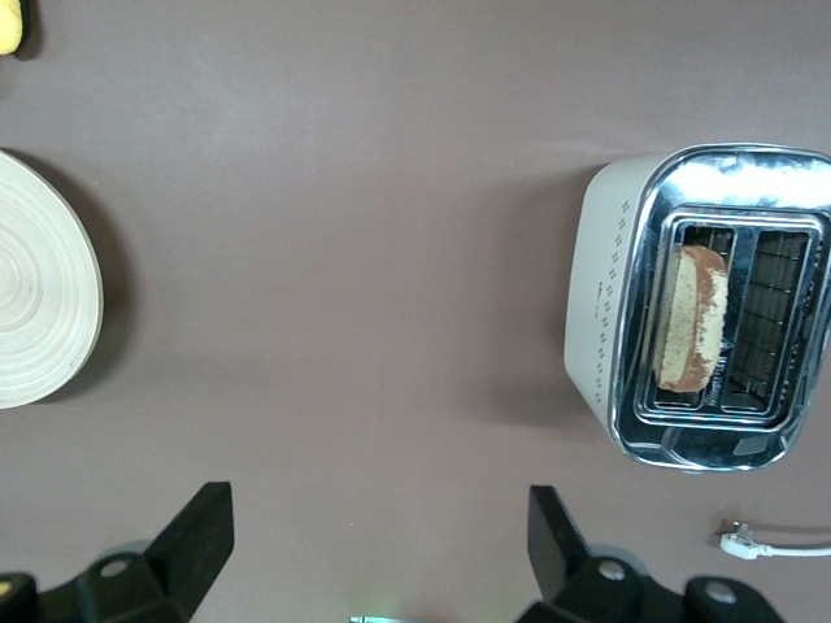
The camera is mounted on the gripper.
[request] Find the true width of the bread at column 691, row 327. Tell me briefly.
[reply] About 4.0 cm, judging by the image.
[request] real length of the bread at column 691, row 327? Tell me briefly.
[reply] 10.8 cm.
